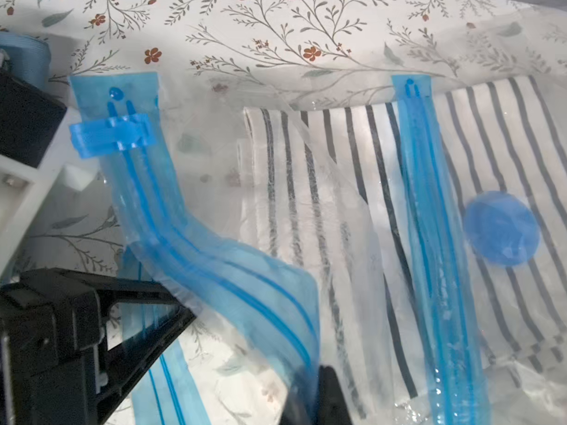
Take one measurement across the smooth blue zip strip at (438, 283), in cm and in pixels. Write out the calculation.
Real size ≈ 4.1 cm
Edges: (414, 287), (469, 279)
Size in the image = √((469 - 414)² + (287 - 279)²) = 56 px
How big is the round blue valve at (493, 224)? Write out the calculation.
Real size ≈ 5.9 cm
Edges: (465, 210), (537, 246)
Size in the image = √((537 - 465)² + (246 - 210)²) = 80 px
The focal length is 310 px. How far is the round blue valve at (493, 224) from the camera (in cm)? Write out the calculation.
Distance from the camera = focal length · real size / size in the image = 310 · 5.9 / 80 = 22.9 cm
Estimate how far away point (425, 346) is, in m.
0.216
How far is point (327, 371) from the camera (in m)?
0.087
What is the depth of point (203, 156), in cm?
26.0
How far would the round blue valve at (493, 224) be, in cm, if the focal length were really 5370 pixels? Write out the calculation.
Distance from the camera = focal length · real size / size in the image = 5370 · 5.9 / 80 = 396.0 cm
